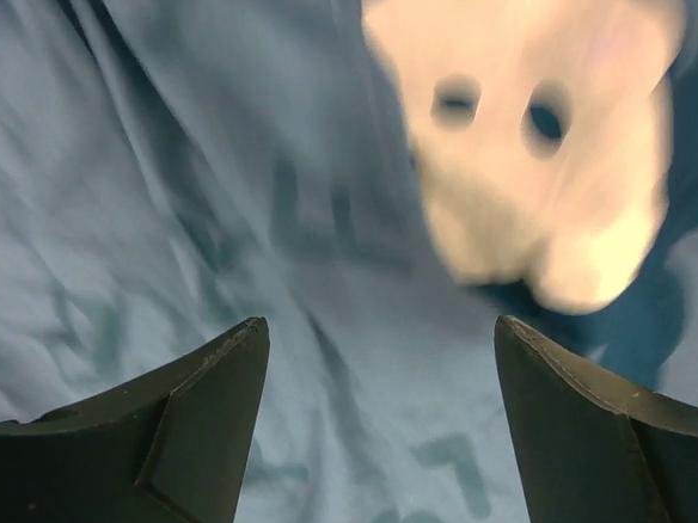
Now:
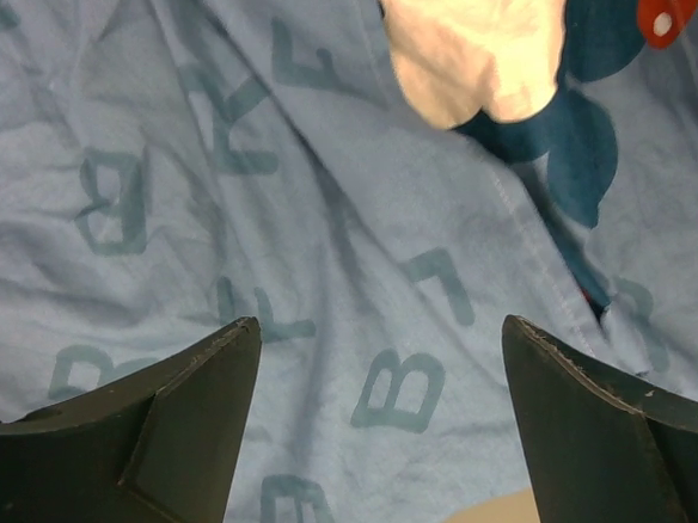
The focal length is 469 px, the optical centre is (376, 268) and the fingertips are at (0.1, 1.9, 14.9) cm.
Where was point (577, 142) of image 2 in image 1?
[641, 318]
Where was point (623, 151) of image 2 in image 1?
[695, 318]
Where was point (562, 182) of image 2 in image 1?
[615, 363]
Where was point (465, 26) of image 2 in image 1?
[521, 189]
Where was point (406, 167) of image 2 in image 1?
[427, 343]
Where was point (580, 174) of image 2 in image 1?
[638, 348]
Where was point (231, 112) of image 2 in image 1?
[221, 259]
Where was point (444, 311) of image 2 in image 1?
[456, 499]
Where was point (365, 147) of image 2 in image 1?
[378, 323]
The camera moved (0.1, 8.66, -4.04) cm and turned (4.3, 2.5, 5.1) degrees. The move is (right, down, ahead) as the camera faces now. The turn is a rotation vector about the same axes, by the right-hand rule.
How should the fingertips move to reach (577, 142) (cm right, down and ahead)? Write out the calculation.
Same point in image 1: (641, 318)
Lens distortion: small
Without the rotation = (641, 318) rotated by (-4.3, -2.5, -5.1) degrees = (622, 330)
Disparity in y = 330 - 142 = 188 px
Pixels from centre = 330 - 268 = 62 px
Depth = (focal length * move down - pixels from centre * move ahead) / disparity = (469 * 8.66 - 62 * (-4.04)) / 188 = (4061.54 - (-250.48)) / 188 = 4312.02 / 188 = 22.9 cm
Right of the camera = (x - centre x) * depth / focal length = (577 - 376) * 22.9 / 469 = 9.8 cm
Down from the camera = (y - centre y) * depth / focal length = (142 - 268) * 22.9 / 469 = -6.2 cm
From the fingertips = (right, down, depth) - fingertips = (9.8, -6.2, 22.9) - (0.1, 1.9, 14.9) = (9.7, -8.1, 8.0) cm
Would closing now pinch that exact spot? no
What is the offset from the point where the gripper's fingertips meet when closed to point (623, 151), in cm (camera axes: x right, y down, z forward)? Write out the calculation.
Same point in image 1: (695, 318)
Lens distortion: small
Without the rotation = (695, 318) rotated by (-4.3, -2.5, -5.1) degrees = (673, 325)
Disparity in y = 325 - 151 = 174 px
Pixels from centre = 325 - 268 = 57 px
Depth = (focal length * move down - pixels from centre * move ahead) / disparity = (469 * 8.66 - 57 * (-4.04)) / 174 = (4061.54 - (-230.28)) / 174 = 4291.82 / 174 = 24.7 cm
Right of the camera ~ 13.2 cm
Down from the camera ~ -6.3 cm
From the fingertips = (right, down, depth) - fingertips = (13.2, -6.3, 24.7) - (0.1, 1.9, 14.9) = (13.1, -8.2, 9.8) cm
Would closing now pinch that exact spot? no
